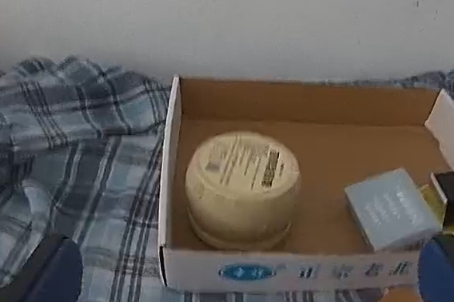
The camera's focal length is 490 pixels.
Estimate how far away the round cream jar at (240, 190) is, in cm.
29.0
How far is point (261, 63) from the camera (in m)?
0.490
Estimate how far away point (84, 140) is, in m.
0.357
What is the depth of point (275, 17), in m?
0.467
